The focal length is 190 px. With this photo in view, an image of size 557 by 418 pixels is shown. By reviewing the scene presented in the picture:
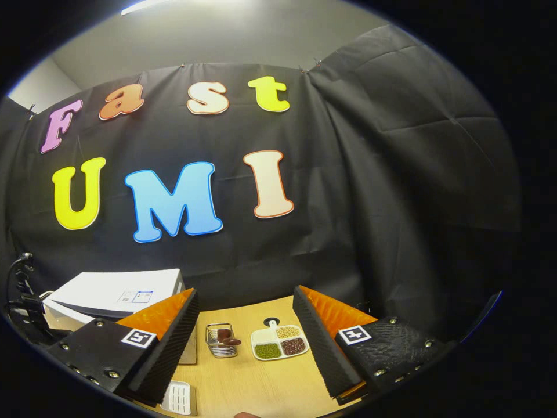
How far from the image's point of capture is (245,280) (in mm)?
674

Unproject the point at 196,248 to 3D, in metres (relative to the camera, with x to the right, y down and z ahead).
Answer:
(-0.295, 0.164, 0.614)

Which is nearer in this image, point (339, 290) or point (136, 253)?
point (136, 253)

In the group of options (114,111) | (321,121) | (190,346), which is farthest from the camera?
(321,121)

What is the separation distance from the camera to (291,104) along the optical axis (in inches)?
31.43

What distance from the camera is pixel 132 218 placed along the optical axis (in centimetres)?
51.3

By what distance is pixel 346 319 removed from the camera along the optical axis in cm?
9.1

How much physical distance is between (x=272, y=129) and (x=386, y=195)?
1.881 feet

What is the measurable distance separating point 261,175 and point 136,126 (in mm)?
575

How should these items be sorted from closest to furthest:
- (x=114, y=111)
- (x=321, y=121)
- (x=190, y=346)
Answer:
1. (x=190, y=346)
2. (x=114, y=111)
3. (x=321, y=121)

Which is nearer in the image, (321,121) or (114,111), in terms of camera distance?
(114,111)

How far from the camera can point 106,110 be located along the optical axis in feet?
1.367

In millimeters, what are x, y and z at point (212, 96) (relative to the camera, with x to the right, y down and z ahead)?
(-264, -577, 649)

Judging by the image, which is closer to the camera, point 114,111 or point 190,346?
point 190,346

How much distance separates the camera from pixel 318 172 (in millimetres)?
803

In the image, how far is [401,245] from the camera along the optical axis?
609 mm

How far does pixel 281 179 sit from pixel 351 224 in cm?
37.4

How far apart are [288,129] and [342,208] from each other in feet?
1.517

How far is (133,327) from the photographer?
0.188 ft

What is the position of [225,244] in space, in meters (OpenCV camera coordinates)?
(-0.195, 0.152, 0.660)

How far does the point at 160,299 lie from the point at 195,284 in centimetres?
30.5

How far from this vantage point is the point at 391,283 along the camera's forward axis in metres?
0.609

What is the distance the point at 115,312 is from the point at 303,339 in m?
0.491
